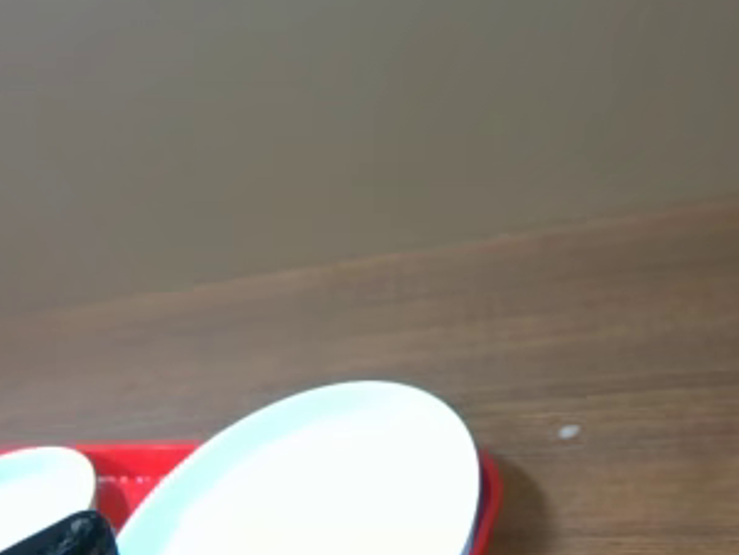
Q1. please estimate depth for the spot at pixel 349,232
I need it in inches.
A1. 27.1

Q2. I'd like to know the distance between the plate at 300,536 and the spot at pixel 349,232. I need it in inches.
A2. 13.4

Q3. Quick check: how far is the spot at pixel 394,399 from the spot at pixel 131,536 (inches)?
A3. 5.5

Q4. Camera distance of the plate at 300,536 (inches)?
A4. 15.3

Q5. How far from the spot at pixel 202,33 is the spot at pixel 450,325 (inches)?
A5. 12.0

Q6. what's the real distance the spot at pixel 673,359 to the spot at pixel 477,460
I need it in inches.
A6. 5.4

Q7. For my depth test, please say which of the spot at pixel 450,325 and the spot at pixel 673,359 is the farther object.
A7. spot at pixel 450,325

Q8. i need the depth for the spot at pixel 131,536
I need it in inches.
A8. 16.1

